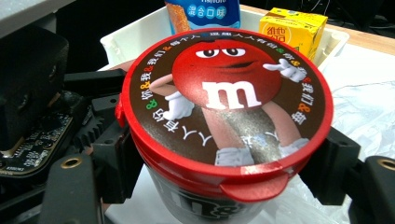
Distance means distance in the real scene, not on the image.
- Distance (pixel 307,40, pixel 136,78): 21.0 centimetres.
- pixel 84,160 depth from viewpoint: 6.4 centimetres.
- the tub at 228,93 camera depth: 6.7 centimetres.
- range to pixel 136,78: 7.3 centimetres.
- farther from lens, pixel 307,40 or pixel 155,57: Pixel 307,40.
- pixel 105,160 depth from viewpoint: 6.9 centimetres.
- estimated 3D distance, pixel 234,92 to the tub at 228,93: 0.2 centimetres.
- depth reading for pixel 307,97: 6.7 centimetres.
